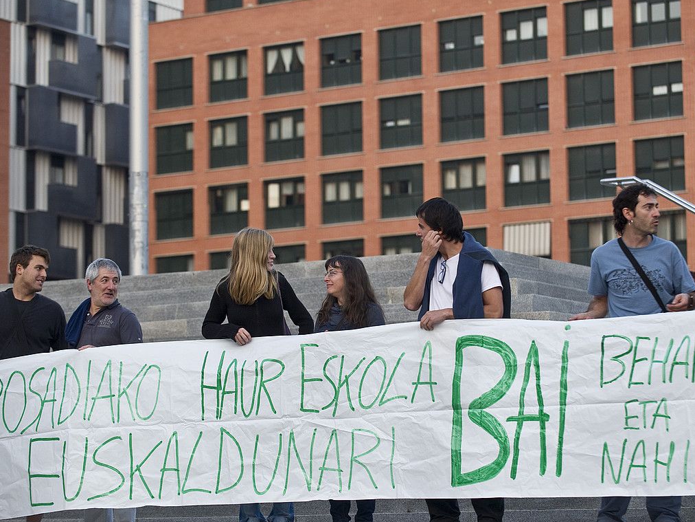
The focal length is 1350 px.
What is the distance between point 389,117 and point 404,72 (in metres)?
1.82

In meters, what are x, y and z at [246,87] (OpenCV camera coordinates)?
(-4.07, -7.03, 54.66)

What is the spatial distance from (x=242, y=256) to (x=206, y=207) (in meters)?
47.3

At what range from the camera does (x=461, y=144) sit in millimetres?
50082

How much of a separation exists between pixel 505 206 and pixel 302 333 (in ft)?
136

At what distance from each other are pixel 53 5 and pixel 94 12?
235 centimetres

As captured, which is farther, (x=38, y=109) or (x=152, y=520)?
(x=38, y=109)

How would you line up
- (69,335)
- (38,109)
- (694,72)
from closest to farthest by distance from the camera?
(69,335) → (694,72) → (38,109)

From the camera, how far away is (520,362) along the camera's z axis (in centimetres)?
764

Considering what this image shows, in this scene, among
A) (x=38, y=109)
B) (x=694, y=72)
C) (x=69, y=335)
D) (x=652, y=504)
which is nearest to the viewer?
(x=652, y=504)

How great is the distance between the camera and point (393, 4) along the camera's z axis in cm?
5173

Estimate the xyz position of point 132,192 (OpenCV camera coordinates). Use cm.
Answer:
(-338, -107, 2128)

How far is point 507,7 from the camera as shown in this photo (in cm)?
4976

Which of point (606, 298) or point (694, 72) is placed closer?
point (606, 298)

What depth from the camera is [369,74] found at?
52.0 metres

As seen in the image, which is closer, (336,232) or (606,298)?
(606,298)

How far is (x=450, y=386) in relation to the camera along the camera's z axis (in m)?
7.75

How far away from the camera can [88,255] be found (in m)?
58.1

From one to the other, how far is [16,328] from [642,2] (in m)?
41.9

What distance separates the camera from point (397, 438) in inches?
307

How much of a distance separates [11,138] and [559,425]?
4953cm

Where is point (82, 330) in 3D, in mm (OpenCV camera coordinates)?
(-1729, 453, 8838)

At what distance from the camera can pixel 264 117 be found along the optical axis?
178 feet
